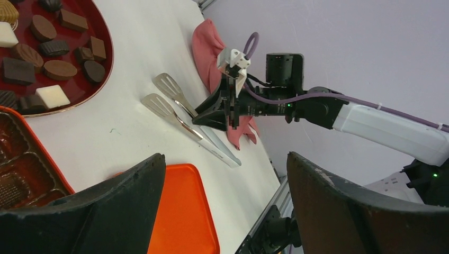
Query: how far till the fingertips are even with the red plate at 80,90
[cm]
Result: Around 16.9cm.
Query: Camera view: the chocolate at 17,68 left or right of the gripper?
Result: Left.
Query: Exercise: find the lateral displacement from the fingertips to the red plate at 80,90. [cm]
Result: Left: 20.9cm.
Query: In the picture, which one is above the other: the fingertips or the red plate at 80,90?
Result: The red plate at 80,90.
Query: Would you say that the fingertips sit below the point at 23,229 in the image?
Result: No.
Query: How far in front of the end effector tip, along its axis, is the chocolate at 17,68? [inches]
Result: Around 5.5in.
